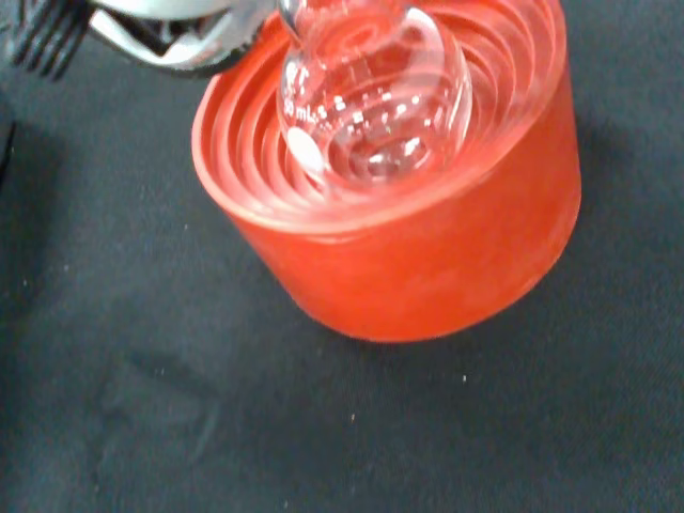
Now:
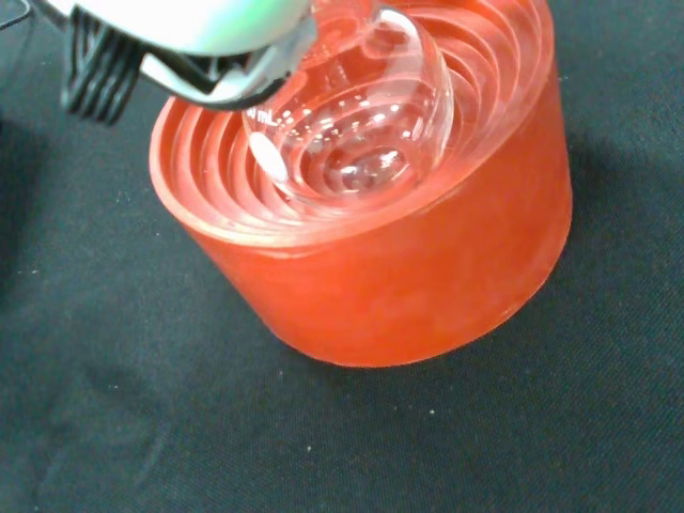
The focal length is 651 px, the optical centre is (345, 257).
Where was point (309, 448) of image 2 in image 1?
[353, 417]
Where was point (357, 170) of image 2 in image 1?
[382, 158]
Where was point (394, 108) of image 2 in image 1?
[415, 99]
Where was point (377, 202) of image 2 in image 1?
[406, 187]
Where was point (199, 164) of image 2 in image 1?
[236, 155]
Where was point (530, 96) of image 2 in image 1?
[548, 87]
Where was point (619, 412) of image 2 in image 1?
[635, 368]
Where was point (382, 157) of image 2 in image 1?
[403, 145]
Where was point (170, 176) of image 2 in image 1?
[212, 168]
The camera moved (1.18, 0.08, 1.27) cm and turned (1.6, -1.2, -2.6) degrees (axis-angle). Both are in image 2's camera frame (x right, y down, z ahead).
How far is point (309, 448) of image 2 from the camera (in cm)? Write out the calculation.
In image 1: (353, 417)
Lens distortion: small
Without the rotation = (353, 417) rotated by (-1.6, 1.2, 2.6) degrees = (359, 437)
Shift in x = 359 - 309 = 50 px
Pixels from centre = 359 - 345 = 14 px
Depth = (focal length * move right - pixels from centre * move ahead) / shift = (651 * 1.18 - 14 * 1.27) / 50 = (768.18 - 17.78) / 50 = 750.4 / 50 = 15.0 cm
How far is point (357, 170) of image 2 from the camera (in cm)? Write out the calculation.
In image 1: (382, 158)
Lens distortion: small
Without the rotation = (382, 158) rotated by (-1.6, 1.2, 2.6) degrees = (400, 178)
Shift in x = 400 - 357 = 43 px
Pixels from centre = 400 - 345 = 55 px
Depth = (focal length * move right - pixels from centre * move ahead) / shift = (651 * 1.18 - 55 * 1.27) / 43 = (768.18 - 69.85) / 43 = 698.33 / 43 = 16.2 cm
